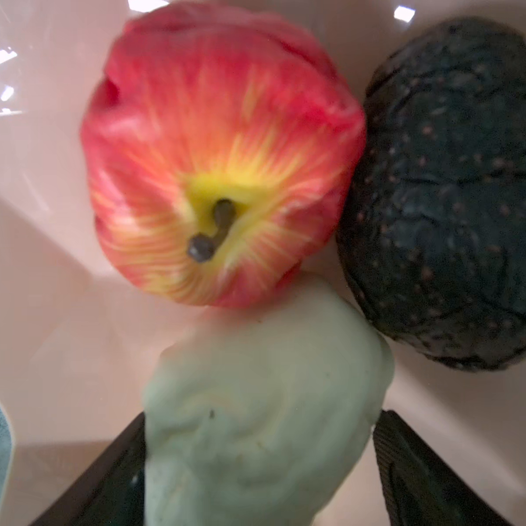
Q: With pixel rows counted downward from the top edge, which has the larger row number, the dark avocado seen at (x=459, y=231) or the red apple seen at (x=225, y=134)?
A: the dark avocado
Q: Turn this picture through a full turn: is the dark avocado seen at (x=459, y=231) then on the right or left of it?
A: right
Q: Placing cropped thumbnails of the red apple seen at (x=225, y=134) and the dark avocado seen at (x=459, y=231) side by side in their original left-to-right order, which would be at the left end, the red apple seen at (x=225, y=134) or the dark avocado seen at (x=459, y=231)?
A: the red apple
